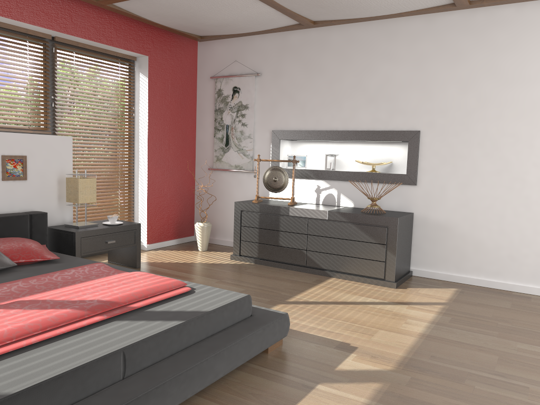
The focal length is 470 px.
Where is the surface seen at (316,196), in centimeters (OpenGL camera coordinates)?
(49, 6, -495)

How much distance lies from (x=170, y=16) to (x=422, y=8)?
7.31 feet

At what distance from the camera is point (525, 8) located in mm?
3849

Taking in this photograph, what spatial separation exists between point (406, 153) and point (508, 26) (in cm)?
139

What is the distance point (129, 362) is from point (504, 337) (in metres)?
2.32

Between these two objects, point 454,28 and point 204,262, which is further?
point 204,262

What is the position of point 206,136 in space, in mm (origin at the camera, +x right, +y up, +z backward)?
(-769, 795, -5663)

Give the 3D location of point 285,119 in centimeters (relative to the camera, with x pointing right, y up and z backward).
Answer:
(16, 90, -509)

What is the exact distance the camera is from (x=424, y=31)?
427 centimetres

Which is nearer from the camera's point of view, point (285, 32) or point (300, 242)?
point (300, 242)

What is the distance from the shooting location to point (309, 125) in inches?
194

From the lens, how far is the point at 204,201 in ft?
18.8

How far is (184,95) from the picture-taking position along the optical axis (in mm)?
5507

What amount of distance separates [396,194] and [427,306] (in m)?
1.31

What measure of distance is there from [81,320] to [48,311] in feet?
0.50

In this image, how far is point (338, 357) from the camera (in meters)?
2.56

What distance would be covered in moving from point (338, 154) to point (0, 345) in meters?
3.77

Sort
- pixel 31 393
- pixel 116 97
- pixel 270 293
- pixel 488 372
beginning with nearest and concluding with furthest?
pixel 31 393
pixel 488 372
pixel 270 293
pixel 116 97

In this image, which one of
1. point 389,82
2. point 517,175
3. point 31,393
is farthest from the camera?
point 389,82

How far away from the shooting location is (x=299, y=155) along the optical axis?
517 cm

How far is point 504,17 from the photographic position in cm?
393

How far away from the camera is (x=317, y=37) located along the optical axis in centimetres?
482

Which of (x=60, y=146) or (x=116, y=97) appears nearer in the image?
(x=60, y=146)
